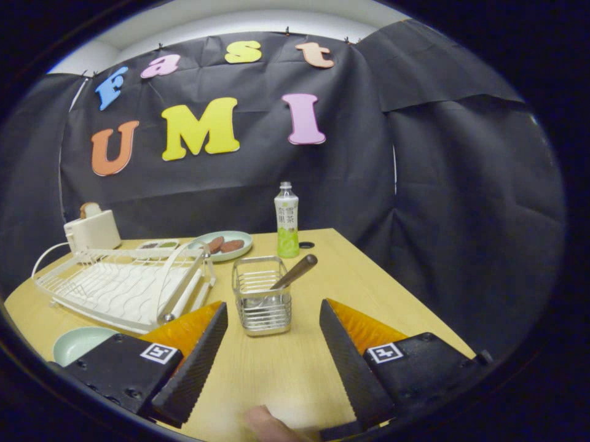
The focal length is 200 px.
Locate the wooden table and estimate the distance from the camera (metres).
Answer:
[343, 276], 0.394 metres

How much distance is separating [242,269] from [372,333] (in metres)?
0.393

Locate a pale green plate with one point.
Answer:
[79, 344]

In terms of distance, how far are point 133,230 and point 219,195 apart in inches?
19.13

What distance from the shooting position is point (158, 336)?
0.071 metres

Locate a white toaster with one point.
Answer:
(92, 229)

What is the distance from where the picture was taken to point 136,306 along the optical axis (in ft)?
0.794

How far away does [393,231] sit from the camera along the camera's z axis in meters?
0.893

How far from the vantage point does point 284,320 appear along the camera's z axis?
0.784 feet

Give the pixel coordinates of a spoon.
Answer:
(295, 272)

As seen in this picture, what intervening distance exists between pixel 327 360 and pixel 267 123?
869 mm

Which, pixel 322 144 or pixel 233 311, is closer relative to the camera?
pixel 233 311

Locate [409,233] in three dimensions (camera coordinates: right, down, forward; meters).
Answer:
(0.524, 0.061, 0.791)

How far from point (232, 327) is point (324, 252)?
0.344 m

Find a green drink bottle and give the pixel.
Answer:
[287, 219]

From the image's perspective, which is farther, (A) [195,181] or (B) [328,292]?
(A) [195,181]

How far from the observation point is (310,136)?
758 millimetres

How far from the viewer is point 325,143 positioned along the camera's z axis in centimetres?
78.0

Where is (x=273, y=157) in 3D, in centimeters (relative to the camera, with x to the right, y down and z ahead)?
(-8.1, -29.6, 76.1)

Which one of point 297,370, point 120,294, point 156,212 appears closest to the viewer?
point 297,370

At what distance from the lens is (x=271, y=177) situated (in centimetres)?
77.8

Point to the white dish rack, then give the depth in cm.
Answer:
(122, 285), 29.5 cm

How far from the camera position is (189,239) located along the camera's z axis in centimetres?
68.3
